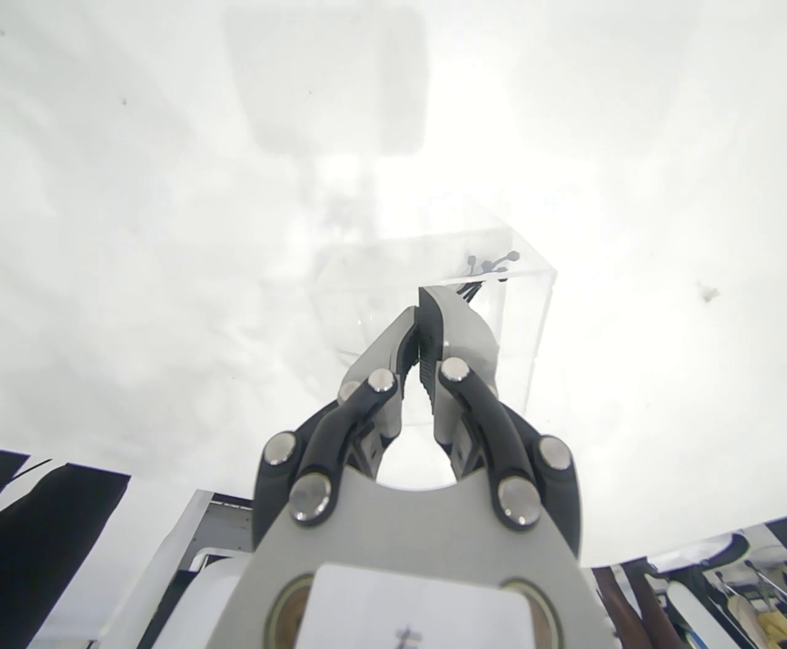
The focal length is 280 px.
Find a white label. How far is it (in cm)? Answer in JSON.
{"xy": [356, 607], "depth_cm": 4.2}
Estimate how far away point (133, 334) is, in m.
0.16
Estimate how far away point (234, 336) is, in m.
0.16
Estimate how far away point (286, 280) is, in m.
0.14
